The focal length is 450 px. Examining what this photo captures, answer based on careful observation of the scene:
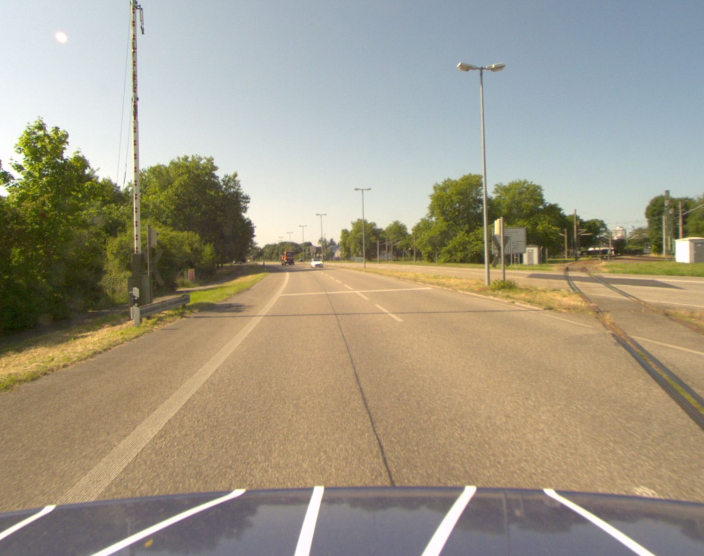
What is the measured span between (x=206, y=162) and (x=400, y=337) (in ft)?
195

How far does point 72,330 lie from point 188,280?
25222mm

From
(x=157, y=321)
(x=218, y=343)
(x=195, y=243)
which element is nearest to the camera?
(x=218, y=343)

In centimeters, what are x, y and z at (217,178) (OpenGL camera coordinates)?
(-1987, 1451, -6365)

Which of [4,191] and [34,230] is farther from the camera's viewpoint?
[4,191]

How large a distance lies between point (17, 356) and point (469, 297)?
47.6 ft

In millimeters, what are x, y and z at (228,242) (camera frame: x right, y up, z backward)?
(-19199, 5436, -67140)

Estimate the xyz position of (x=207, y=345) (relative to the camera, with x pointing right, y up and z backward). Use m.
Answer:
(-3.03, -1.39, -9.13)

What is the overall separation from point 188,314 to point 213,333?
3759 mm

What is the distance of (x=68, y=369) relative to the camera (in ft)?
23.2

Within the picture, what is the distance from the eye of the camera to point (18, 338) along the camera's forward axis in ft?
41.0

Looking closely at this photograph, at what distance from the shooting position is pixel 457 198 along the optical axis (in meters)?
79.7

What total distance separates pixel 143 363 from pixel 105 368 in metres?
0.59

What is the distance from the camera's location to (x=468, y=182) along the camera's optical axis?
80.1m

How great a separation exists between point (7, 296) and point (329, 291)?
1397 centimetres

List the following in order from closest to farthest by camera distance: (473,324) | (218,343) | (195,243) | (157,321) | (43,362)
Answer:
1. (43,362)
2. (218,343)
3. (473,324)
4. (157,321)
5. (195,243)

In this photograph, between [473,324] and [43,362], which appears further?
[473,324]

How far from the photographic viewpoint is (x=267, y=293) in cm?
2295

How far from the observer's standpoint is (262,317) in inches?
522

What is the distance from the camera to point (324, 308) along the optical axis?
15.4 metres

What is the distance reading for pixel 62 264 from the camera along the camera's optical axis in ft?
57.5

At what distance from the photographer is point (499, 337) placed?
9546 millimetres

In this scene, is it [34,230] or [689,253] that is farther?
[689,253]
